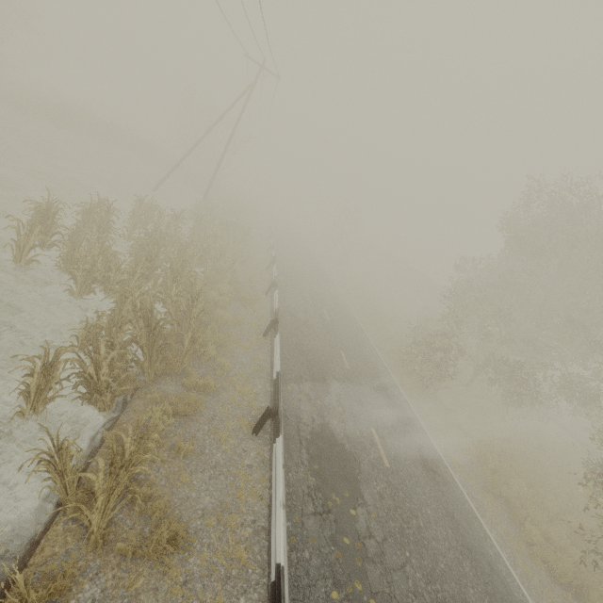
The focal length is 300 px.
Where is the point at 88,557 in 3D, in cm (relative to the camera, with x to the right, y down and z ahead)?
(-296, 355, 418)

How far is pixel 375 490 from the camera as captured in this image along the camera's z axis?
7.92 metres

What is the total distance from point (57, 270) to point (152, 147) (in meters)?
32.6

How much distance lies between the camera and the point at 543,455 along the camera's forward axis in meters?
17.7

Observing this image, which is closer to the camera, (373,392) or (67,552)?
(67,552)

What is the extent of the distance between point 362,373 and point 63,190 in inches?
698

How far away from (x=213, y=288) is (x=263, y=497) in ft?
30.7

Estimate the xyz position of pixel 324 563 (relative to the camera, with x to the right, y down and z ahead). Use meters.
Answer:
(0.43, 4.89, 5.62)

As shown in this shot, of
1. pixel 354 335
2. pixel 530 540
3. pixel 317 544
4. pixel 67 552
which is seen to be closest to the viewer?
pixel 67 552

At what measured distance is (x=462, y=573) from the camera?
711 cm

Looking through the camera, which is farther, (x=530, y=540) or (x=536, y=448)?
(x=536, y=448)

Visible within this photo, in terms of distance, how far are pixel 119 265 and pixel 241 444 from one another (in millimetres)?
6651

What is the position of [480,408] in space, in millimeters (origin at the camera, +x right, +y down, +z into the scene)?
(11730, 6988, 19703)

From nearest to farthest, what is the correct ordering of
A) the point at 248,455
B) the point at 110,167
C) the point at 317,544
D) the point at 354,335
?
the point at 317,544 → the point at 248,455 → the point at 354,335 → the point at 110,167

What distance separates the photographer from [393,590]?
19.1ft

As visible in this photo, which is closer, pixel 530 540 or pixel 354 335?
pixel 530 540

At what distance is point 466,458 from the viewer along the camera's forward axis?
43.0 ft

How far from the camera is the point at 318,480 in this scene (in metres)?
7.24

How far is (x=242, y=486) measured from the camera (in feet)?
20.6

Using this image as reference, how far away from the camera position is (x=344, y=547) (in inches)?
240
